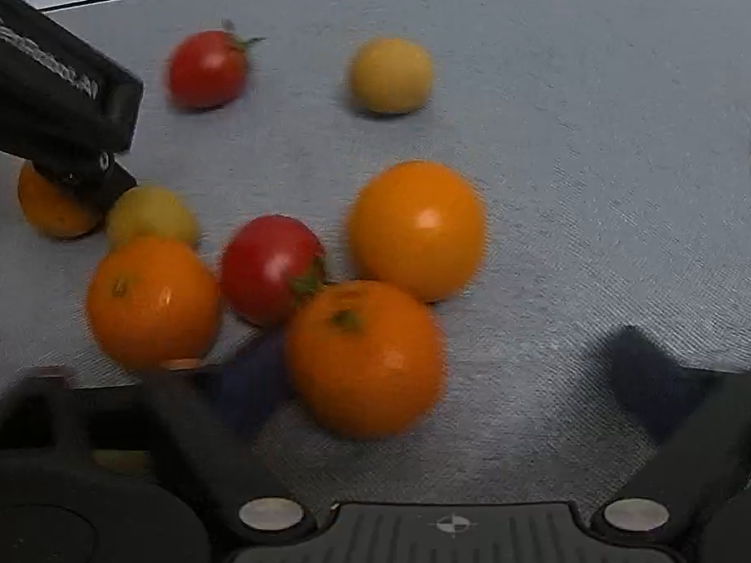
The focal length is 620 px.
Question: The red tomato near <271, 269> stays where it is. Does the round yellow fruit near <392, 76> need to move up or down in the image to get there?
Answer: Down.

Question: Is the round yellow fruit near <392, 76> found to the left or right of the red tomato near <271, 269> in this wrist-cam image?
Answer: Right.

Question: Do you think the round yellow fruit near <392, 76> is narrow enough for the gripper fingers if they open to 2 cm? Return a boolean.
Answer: False

